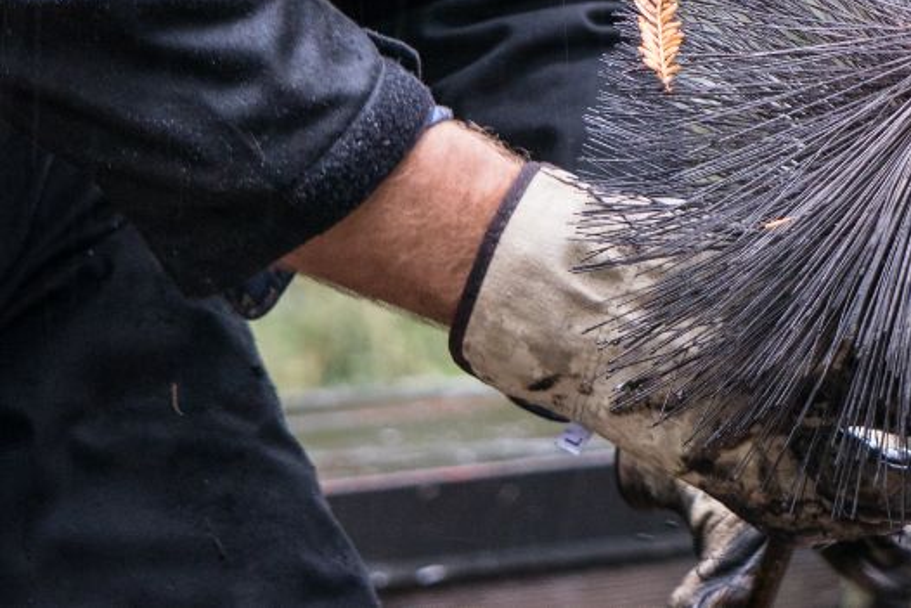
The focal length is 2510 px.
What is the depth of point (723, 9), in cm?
88.7
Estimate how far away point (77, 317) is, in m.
0.958
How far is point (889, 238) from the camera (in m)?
0.825
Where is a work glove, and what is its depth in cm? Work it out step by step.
Position in the image: (575, 380)
Endpoints: (475, 265), (894, 529)
Size in pixels = sqrt((894 - 475)**2 + (529 - 265)**2) = 495 px
Real size ~ 16.7 cm
Distance = focal length * real size / size in pixels = 2510 * 16.7 / 495 = 84.7 cm
